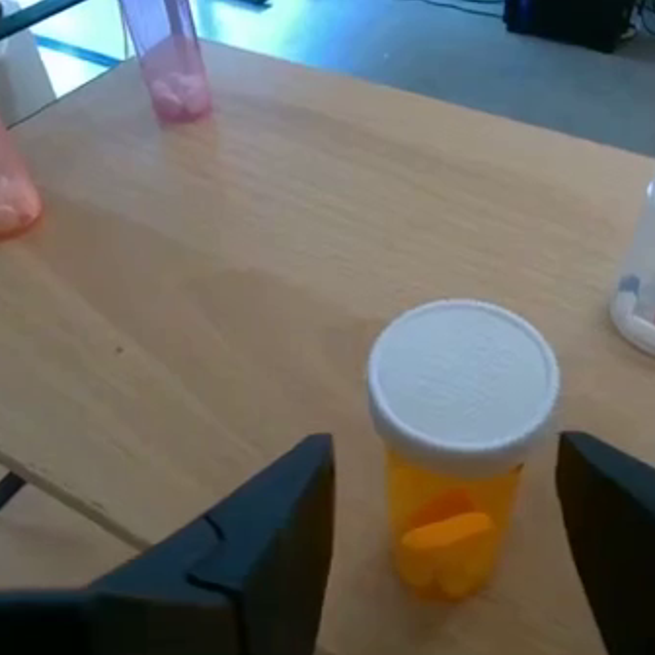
Q: Would a 200 mm advance of the TCP along its approach vector fall short of the shelf board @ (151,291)? Write 1 for yes and 0 for no.
A: 0
Q: how much distance between gripper fingers and the small orange bottle
Measure in millimeters.
A: Around 27 mm, I'd say.
Q: The shelf board, relative to the gripper: left side or right side?
A: Left!
